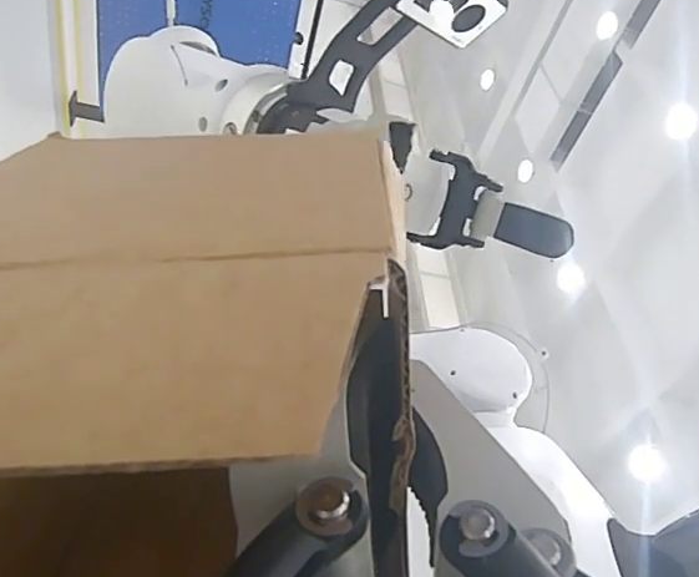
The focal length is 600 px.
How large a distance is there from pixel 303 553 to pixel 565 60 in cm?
660.8

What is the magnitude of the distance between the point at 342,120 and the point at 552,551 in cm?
27.5

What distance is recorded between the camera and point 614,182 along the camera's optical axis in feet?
17.513

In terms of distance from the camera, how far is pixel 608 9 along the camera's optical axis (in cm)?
548.5

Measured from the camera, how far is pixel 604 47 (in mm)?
5474

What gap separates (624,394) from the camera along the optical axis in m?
4.821

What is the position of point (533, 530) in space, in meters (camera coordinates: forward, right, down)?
(0.085, 0.028, 0.037)

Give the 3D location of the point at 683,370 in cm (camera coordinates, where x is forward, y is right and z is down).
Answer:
(452.7, 268.6, 64.0)

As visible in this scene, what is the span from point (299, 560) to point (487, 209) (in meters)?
0.254

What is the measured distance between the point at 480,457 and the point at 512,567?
0.025 meters

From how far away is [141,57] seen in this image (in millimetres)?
372

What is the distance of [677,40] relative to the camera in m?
5.041

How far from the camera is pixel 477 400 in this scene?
59.8cm

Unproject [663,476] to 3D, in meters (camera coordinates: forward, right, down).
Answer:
(4.426, 2.521, 1.490)

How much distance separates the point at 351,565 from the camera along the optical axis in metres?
0.085

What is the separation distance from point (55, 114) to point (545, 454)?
3.317 m

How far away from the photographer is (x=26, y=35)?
2662 millimetres
